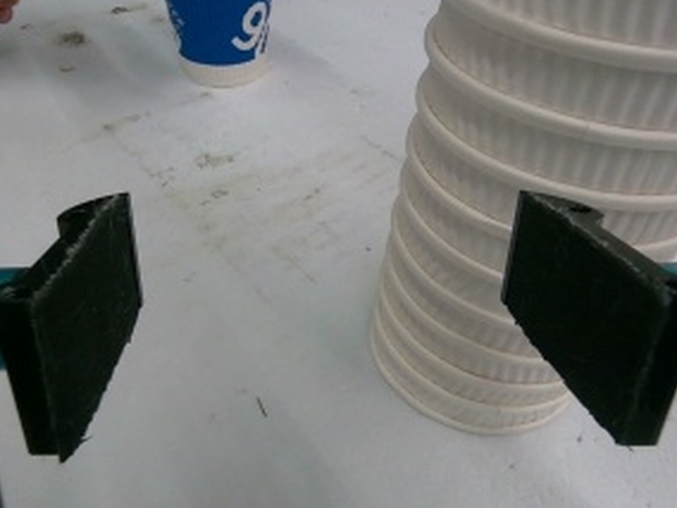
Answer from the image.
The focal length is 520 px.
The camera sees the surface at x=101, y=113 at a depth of 31.3 cm.
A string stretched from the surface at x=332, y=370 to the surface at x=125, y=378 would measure 7.7 cm.
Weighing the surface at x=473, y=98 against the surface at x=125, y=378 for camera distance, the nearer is the surface at x=473, y=98.
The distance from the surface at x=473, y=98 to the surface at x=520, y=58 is 1.3 cm.
